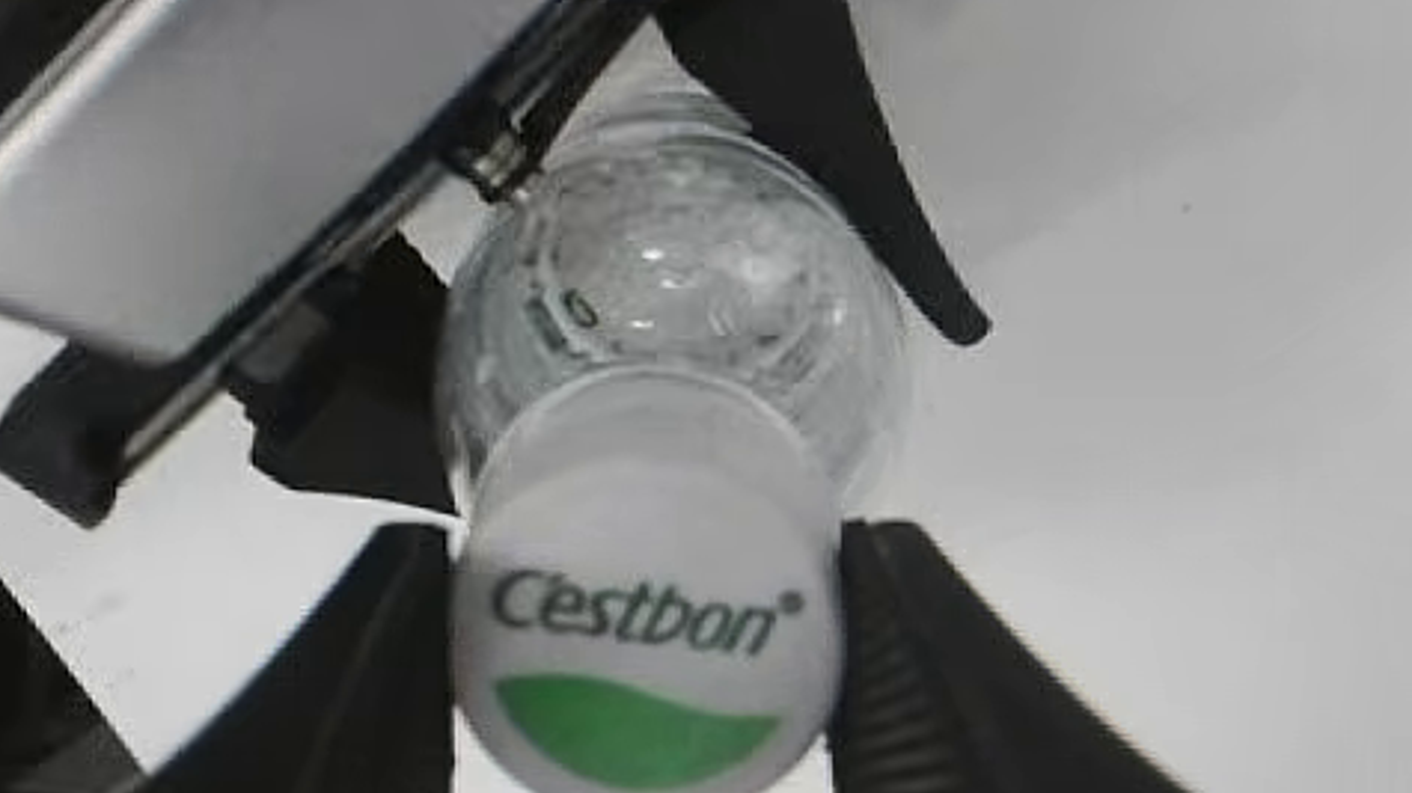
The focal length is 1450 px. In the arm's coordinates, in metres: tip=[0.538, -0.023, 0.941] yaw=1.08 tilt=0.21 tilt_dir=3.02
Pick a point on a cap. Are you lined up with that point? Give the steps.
Cap: pixel (643, 666)
Going straight down, the gripper lands at: (650, 634)
Gap right in the image ≈ 0.000 m
Gap up in the image ≈ 0.002 m
Image right, in the arm's axes = (cos(yaw), sin(yaw)) = (cos(1.08), sin(1.08)) = (0.471, 0.882)
Image up, in the arm's axes = (-sin(yaw), cos(yaw)) = (-0.882, 0.471)
Move = gap right * image right + gap up * image up = 0.000 * (0.471, 0.882) + 0.002 * (-0.882, 0.471) = (-0.002, 0.001) m
New position = tip + move = (0.538, -0.023) + (-0.002, 0.001) = (0.536, -0.022) m
Length of the move = sqrt((-0.002)^2 + 0.001^2) = 0.002 m
Lined up (within 0.02 m)? 0.002 < 0.02, so yes
